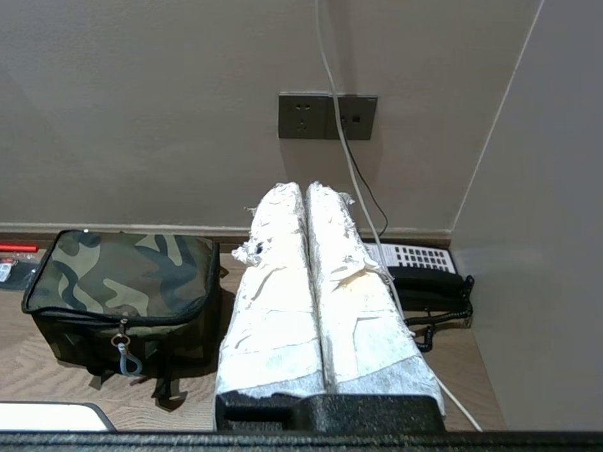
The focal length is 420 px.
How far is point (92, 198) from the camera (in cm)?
94.2
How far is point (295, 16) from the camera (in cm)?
65.9
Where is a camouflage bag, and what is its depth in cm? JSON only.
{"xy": [121, 296], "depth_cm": 72.4}
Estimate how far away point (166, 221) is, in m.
0.983
